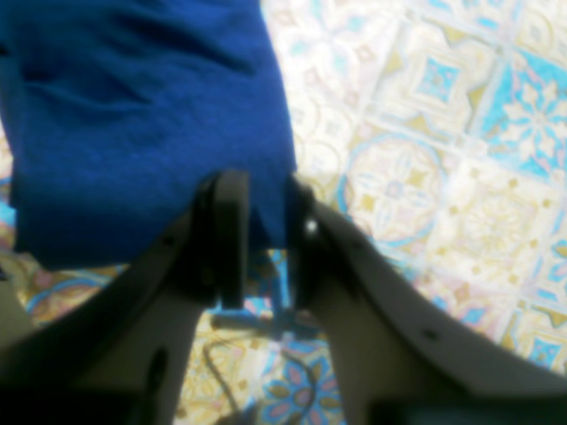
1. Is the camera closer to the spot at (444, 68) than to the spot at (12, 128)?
No
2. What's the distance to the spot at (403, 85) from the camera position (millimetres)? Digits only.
249
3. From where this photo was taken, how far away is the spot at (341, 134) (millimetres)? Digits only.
244
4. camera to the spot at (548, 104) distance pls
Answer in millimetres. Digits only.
270
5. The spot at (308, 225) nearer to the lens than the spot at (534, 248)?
Yes
